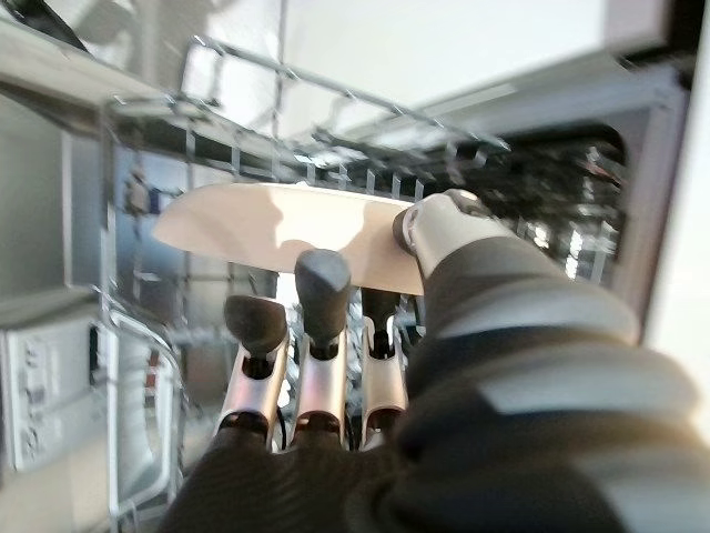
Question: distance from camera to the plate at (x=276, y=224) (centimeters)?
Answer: 11.9 centimeters

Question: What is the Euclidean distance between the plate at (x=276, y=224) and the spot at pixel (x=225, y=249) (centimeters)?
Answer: 2.0 centimeters

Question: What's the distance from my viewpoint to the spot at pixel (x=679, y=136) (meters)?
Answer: 0.237 meters

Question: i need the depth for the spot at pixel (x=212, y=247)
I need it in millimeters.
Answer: 119 millimeters

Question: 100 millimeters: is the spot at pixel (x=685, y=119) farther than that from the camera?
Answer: yes

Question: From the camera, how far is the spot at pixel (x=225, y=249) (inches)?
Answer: 4.7 inches

